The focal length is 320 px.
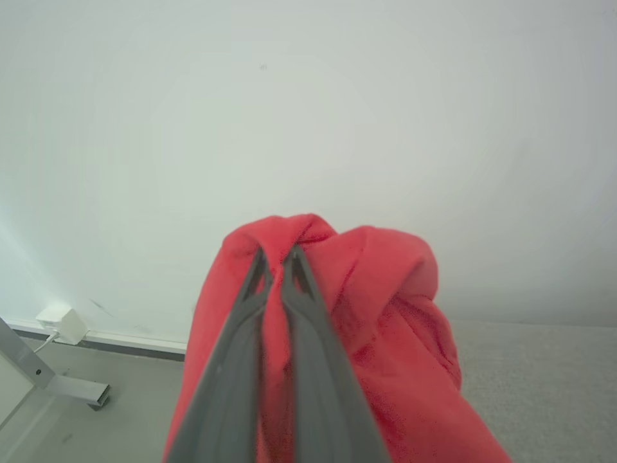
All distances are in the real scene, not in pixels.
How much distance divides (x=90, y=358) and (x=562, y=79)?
99.9 cm

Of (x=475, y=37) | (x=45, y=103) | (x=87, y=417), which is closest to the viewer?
(x=475, y=37)

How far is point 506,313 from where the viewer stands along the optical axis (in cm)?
44.3

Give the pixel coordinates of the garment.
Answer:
(376, 303)

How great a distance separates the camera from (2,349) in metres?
0.541

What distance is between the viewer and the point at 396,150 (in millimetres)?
366

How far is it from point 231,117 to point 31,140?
1.148 feet

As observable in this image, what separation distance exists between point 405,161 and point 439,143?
3.9cm

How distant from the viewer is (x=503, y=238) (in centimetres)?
39.3

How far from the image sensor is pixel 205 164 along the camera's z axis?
413mm

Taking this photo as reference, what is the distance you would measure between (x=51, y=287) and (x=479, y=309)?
2.710 feet

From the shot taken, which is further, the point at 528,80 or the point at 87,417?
the point at 87,417

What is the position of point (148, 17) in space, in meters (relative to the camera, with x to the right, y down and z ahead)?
(-0.181, -0.246, 0.335)

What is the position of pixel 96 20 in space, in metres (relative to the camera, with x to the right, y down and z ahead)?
(-0.254, -0.256, 0.343)

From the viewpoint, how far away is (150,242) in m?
0.495

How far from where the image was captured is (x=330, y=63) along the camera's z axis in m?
0.335

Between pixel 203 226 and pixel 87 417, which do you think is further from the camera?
pixel 87 417

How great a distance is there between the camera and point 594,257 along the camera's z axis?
385mm
